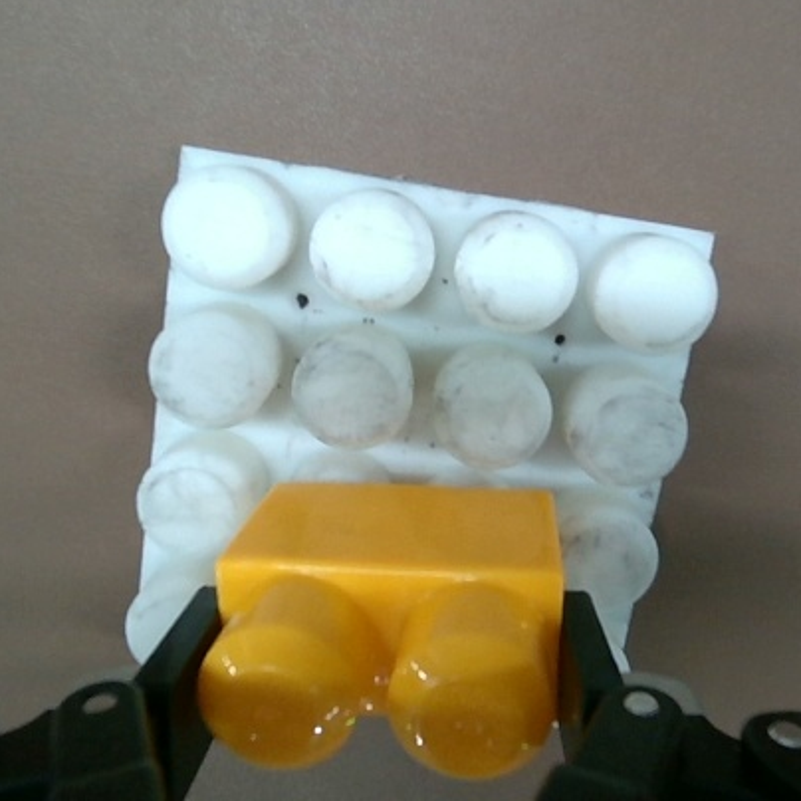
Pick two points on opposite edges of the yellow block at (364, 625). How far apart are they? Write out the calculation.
Real size ≈ 5.6 cm
Edge pixels: (224, 618), (555, 636)
Size in pixels = √((555 − 224)² + (636 − 618)²) = 331 px
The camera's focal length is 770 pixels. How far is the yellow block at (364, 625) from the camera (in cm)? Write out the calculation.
Depth = focal length × real size / size in pixels = 770 × 5.6 / 331 = 13.0 cm
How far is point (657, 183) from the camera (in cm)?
18.6
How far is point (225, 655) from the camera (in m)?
0.12
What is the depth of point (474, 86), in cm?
18.1
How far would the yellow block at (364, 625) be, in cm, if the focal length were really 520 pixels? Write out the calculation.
Depth = focal length × real size / size in pixels = 520 × 5.6 / 331 = 8.8 cm
